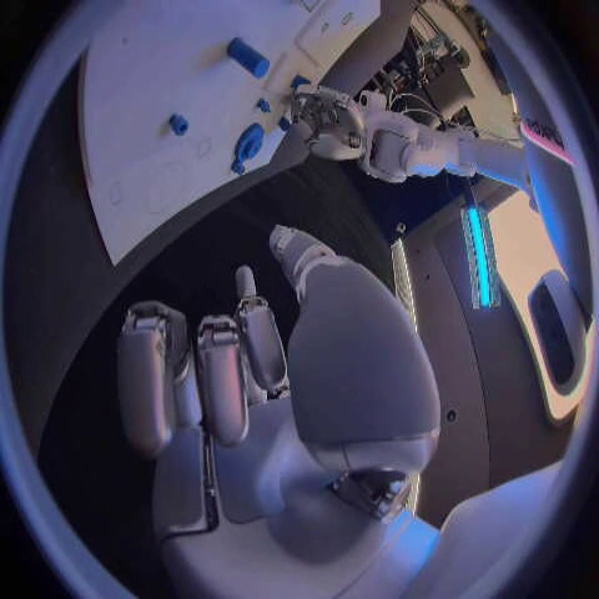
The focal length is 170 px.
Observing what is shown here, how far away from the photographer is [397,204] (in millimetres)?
2171

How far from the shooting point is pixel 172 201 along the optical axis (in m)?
0.19

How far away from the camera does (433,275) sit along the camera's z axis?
155.6 centimetres

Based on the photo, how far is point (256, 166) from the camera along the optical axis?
0.35 metres

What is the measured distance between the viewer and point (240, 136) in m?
0.21

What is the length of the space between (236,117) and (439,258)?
2.31 meters

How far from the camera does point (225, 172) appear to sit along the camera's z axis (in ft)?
0.85

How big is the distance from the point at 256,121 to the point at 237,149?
48 millimetres

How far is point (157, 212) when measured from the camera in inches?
6.70

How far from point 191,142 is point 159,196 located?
66mm

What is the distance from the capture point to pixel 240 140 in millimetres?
217

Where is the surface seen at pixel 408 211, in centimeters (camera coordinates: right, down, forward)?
(178.1, -109.4, 214.6)

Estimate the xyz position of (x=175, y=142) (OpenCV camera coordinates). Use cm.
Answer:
(-12.5, -13.1, 12.1)

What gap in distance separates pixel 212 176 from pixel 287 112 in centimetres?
18.0

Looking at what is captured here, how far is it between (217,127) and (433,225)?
2810 mm

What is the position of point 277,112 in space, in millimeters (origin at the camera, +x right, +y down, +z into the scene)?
(-30, -271, 235)

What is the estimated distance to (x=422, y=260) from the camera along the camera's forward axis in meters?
1.81
